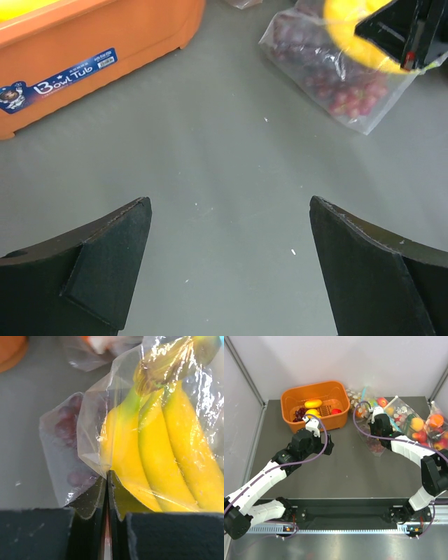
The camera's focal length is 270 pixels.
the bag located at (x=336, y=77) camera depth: 400 millimeters
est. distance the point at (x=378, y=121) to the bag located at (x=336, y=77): 103 millimeters
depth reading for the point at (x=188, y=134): 367 millimeters
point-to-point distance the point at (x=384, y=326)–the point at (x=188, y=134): 319 millimeters
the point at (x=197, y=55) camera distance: 393 millimeters
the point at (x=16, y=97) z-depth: 254 millimeters
